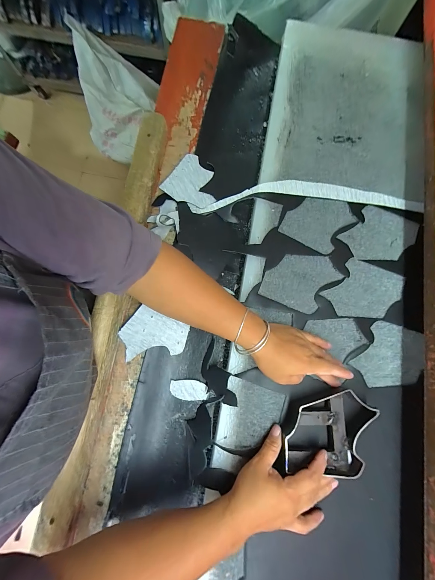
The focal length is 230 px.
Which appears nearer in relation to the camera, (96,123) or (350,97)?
(350,97)

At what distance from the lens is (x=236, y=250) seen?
1.342 ft

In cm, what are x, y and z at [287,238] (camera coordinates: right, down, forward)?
(12.8, -9.4, 41.3)

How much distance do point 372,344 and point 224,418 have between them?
27.3 centimetres

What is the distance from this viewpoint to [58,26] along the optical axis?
1.039 meters

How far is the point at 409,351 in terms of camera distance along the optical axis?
37.9cm

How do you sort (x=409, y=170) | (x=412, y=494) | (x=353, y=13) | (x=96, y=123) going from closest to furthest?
1. (x=412, y=494)
2. (x=409, y=170)
3. (x=353, y=13)
4. (x=96, y=123)

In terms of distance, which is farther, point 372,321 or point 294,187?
point 294,187

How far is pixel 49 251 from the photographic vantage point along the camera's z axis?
204 mm

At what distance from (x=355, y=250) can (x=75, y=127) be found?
169.9cm

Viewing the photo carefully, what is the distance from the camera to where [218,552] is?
27.2 cm

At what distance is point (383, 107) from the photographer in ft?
1.471

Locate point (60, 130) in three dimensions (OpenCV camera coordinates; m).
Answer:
(-0.963, -0.977, 1.387)

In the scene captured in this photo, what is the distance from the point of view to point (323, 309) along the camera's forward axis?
1.285 ft

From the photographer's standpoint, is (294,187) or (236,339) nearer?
(236,339)

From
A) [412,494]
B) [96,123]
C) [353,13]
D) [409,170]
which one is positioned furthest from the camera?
[96,123]

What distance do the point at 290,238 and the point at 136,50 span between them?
3.933 ft

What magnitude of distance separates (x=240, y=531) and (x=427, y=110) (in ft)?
2.415

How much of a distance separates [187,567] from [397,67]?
2.859 feet

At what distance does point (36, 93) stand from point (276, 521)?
206.0 cm

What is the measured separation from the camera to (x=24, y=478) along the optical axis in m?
0.188

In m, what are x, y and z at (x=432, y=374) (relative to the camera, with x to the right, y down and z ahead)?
(0.303, 0.120, 0.319)

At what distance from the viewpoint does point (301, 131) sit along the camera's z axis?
0.453 m
